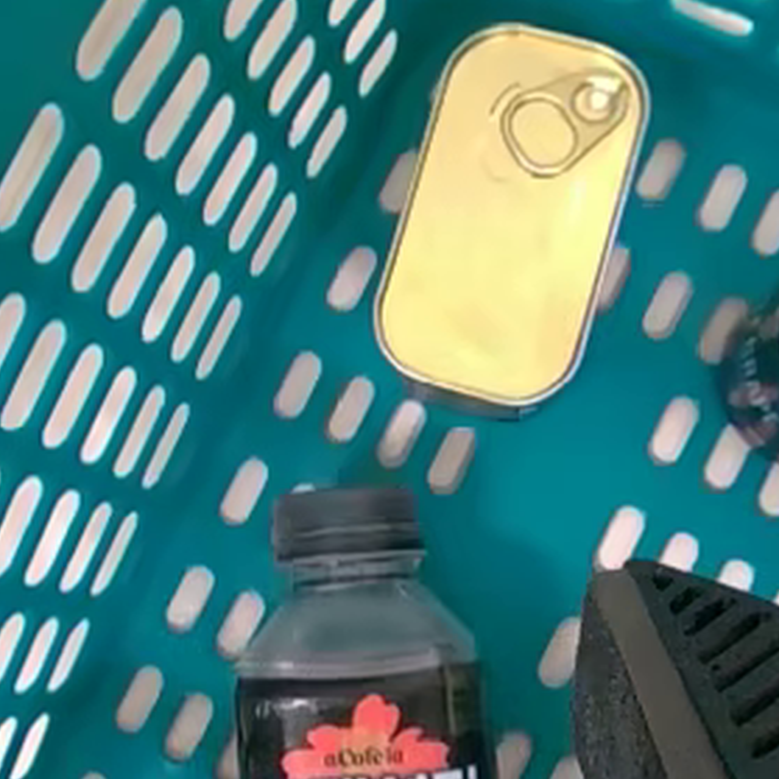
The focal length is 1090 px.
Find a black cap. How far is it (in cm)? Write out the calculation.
Location: (319, 523)
Endpoints: (271, 527), (413, 517)
Size in the image = sqrt((413 - 271)**2 + (527 - 517)**2) = 142 px
Physical size ~ 3.7 cm
Distance = focal length * physical size / size in the image = 1090 * 3.7 / 142 = 28.4 cm
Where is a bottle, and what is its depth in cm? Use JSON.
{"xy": [369, 769], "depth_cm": 26.0}
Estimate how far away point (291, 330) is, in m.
0.34
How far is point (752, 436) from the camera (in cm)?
31.2
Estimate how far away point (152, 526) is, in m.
0.32
